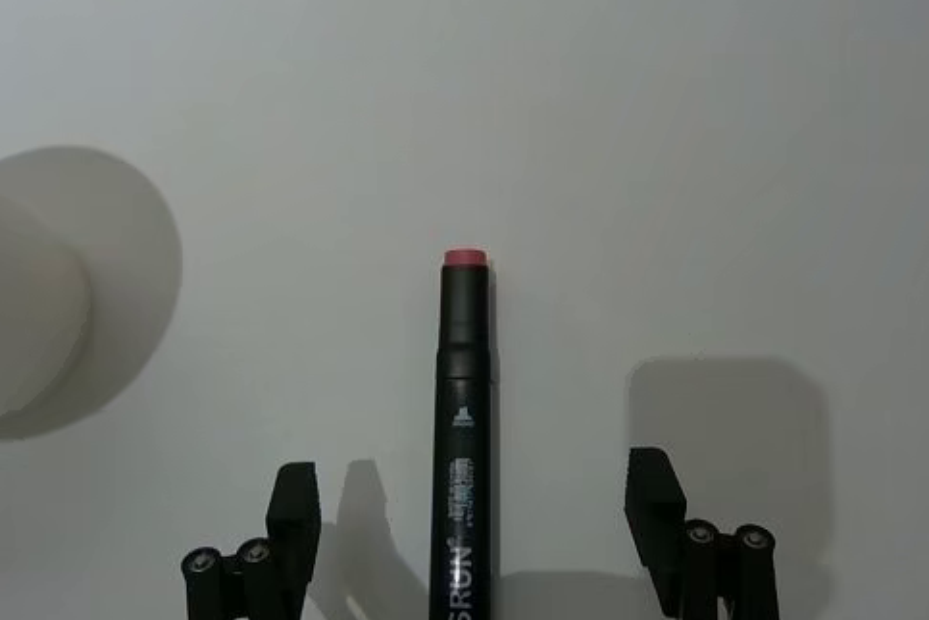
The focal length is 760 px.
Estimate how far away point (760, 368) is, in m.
0.210
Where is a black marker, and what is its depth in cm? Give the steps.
Location: (462, 430)
Opposite edges: (435, 443), (490, 444)
Size in pixels = sqrt((490 - 435)^2 + (444 - 443)^2) = 55 px
True size: about 1.4 cm
Distance from the camera = focal length * true size / size in pixels = 760 * 1.4 / 55 = 19.3 cm
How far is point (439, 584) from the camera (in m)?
0.182
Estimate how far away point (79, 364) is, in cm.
22.6
